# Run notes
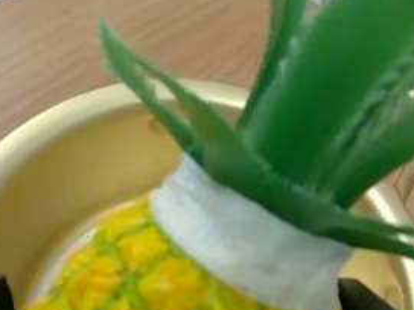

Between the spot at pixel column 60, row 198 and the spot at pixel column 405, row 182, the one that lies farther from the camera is the spot at pixel column 405, row 182.
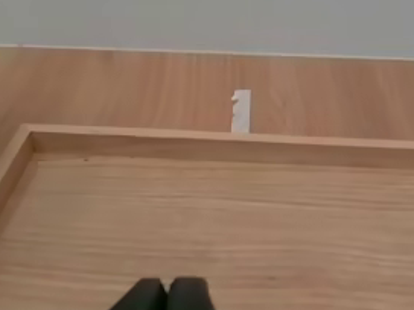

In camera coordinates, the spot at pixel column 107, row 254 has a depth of 29cm.
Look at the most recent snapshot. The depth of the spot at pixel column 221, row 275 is 28cm.
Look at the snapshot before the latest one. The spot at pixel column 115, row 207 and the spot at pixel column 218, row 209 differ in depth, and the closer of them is the spot at pixel column 218, row 209.
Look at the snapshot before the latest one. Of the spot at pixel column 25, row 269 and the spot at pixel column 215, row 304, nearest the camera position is the spot at pixel column 215, row 304.
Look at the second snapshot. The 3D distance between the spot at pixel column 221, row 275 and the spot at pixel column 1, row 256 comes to 11cm.
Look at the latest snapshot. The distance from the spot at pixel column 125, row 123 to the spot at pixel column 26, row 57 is 13cm.
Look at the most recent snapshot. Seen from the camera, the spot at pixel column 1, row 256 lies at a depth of 29cm.
